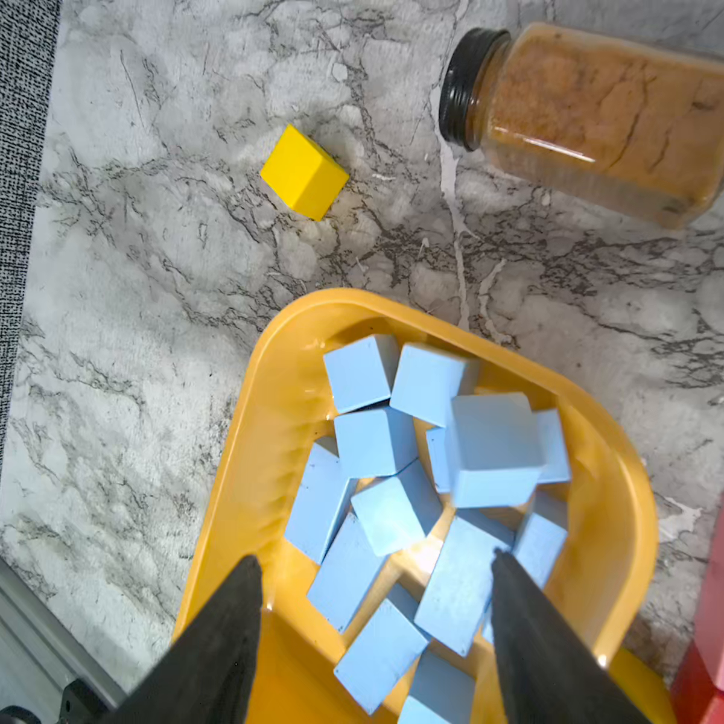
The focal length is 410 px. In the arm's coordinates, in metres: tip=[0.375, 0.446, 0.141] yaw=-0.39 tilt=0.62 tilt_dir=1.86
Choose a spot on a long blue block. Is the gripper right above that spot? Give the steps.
Long blue block: pixel (398, 506)
Going straight down, the gripper lands at: (450, 495)
Error right in the image: about -0.033 m
Error up in the image: about -0.018 m
Image right, in the arm's axes = (cos(yaw), sin(yaw)) = (cos(-0.39), sin(-0.39)) = (0.925, -0.380)
Image up, in the arm's axes = (-sin(yaw), cos(yaw)) = (0.380, 0.925)
Move = error right * image right + error up * image up = -0.033 * (0.925, -0.380) + (-0.018) * (0.380, 0.925) = (-0.037, -0.004) m
Goal = tip + move = (0.375, 0.446) + (-0.037, -0.004) = (0.338, 0.442) m
Distance to move = sqrt((-0.037)^2 + (-0.004)^2) = 0.037 m
Lined up (within 0.02 m)? 0.037 >= 0.02, so no
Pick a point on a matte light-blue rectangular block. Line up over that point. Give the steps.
Matte light-blue rectangular block: pixel (350, 569)
Going straight down, the gripper lands at: (450, 495)
Error right in the image: about -0.065 m
Error up in the image: about -0.059 m
Image right, in the arm's axes = (cos(yaw), sin(yaw)) = (cos(-0.39), sin(-0.39)) = (0.925, -0.380)
Image up, in the arm's axes = (-sin(yaw), cos(yaw)) = (0.380, 0.925)
Move = error right * image right + error up * image up = -0.065 * (0.925, -0.380) + (-0.059) * (0.380, 0.925) = (-0.083, -0.030) m
Goal = tip + move = (0.375, 0.446) + (-0.083, -0.030) = (0.292, 0.416) m
Distance to move = sqrt((-0.083)^2 + (-0.030)^2) = 0.088 m
Lined up to begin with (within 0.02 m)? 0.088 >= 0.02, so no
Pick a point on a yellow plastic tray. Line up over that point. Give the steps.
Yellow plastic tray: pixel (285, 411)
Going straight down, the gripper lands at: (450, 495)
Error right in the image: about -0.092 m
Error up in the image: about 0.022 m
Image right, in the arm's axes = (cos(yaw), sin(yaw)) = (cos(-0.39), sin(-0.39)) = (0.925, -0.380)
Image up, in the arm's axes = (-sin(yaw), cos(yaw)) = (0.380, 0.925)
Move = error right * image right + error up * image up = -0.092 * (0.925, -0.380) + 0.022 * (0.380, 0.925) = (-0.077, 0.055) m
Goal = tip + move = (0.375, 0.446) + (-0.077, 0.055) = (0.298, 0.501) m
Distance to move = sqrt((-0.077)^2 + 0.055^2) = 0.095 m
Lined up to begin with (within 0.02 m)? 0.095 >= 0.02, so no
